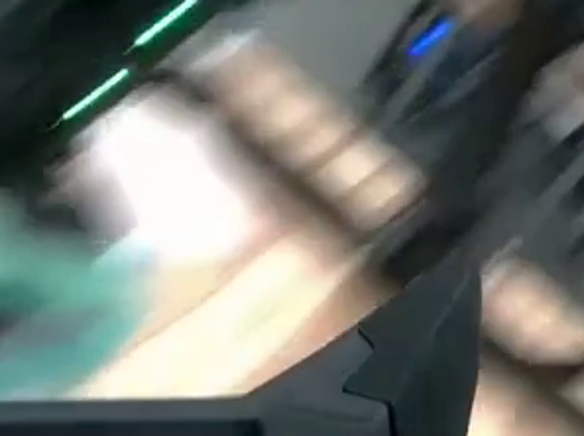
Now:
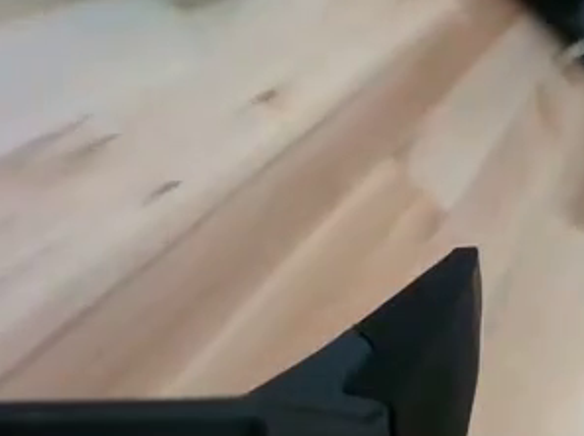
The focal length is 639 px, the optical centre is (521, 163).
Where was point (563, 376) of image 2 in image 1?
out of view
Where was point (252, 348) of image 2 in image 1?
out of view
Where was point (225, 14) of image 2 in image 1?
hidden
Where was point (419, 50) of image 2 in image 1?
hidden
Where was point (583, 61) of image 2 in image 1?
hidden
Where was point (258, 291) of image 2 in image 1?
out of view
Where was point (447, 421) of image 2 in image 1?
on the gripper
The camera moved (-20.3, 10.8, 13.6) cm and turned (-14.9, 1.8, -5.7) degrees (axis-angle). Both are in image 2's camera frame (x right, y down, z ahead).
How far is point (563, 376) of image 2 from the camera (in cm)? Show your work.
In image 1: out of view, so can't triangulate
Estimated depth: about 32.5 cm
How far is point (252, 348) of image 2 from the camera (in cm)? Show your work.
In image 1: out of view, so can't triangulate
Estimated depth: about 22.1 cm
